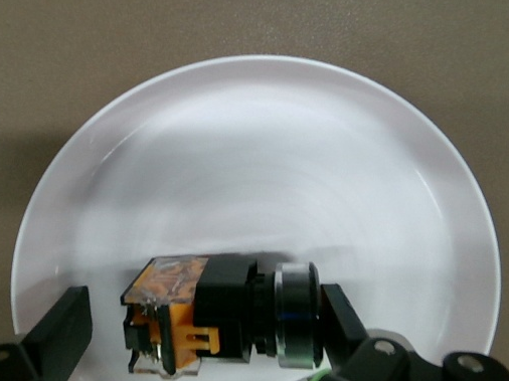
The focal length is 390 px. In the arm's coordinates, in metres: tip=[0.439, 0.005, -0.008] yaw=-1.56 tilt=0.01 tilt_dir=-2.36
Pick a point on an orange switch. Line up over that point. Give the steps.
Orange switch: at (209, 309)
Going straight down, the gripper lands at: (204, 291)
Offset right in the picture ≈ 0.003 m
Offset up in the picture ≈ 0.012 m (measured in the arm's xy plane; from this camera angle, the point appears below the landing spot)
Picture right, in the arm's axes = (cos(yaw), sin(yaw)) = (cos(-1.56), sin(-1.56)) = (0.011, -1.000)
Picture up, in the arm's axes = (-sin(yaw), cos(yaw)) = (1.000, 0.011)
Move = offset right * picture right + offset up * picture up = 0.003 * (0.011, -1.000) + 0.012 * (1.000, 0.011) = (0.012, -0.003) m
Target = tip + move = (0.439, 0.005) + (0.012, -0.003) = (0.451, 0.002) m
Distance to move = sqrt(0.012^2 + (-0.003)^2) = 0.012 m
Already lined up (within 0.02 m)? 0.012 < 0.02, so yes
